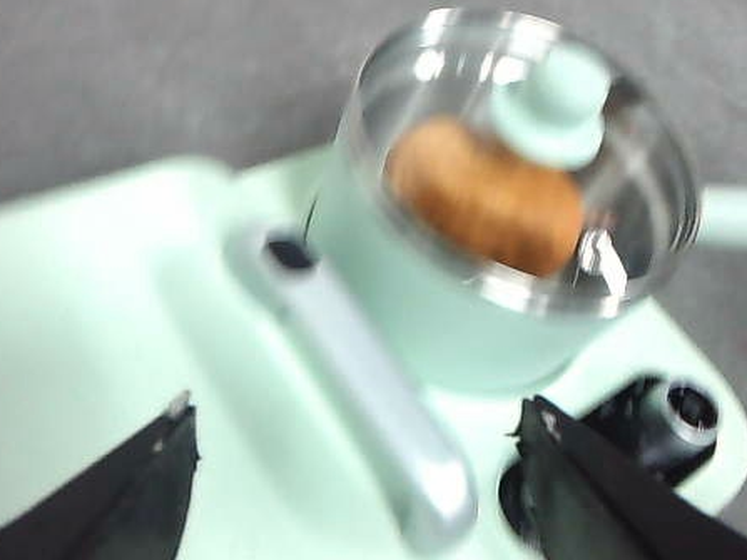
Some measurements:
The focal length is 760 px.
Which side of the orange-brown potato at <510, 211> are the gripper jaws on in the image, right or left? Left
Does the lid at <518, 157> have to shift right to be in line with the gripper, which stays put? Reply YES or NO. NO
Quick check: if the gripper pushes 8cm straight ahead, do the fingertips go beyond the lid at <518, 157>? Reply YES or NO. NO
